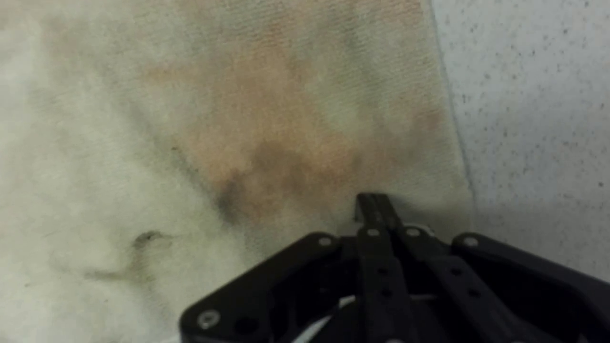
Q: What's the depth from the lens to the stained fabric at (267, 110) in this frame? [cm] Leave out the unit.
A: 15.5
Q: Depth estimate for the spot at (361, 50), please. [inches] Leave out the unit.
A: 6.1
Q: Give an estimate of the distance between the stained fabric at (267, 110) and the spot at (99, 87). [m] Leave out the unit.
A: 0.071
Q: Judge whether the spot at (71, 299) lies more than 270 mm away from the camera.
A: No
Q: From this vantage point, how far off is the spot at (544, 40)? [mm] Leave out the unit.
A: 164
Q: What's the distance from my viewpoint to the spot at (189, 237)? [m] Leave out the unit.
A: 0.165
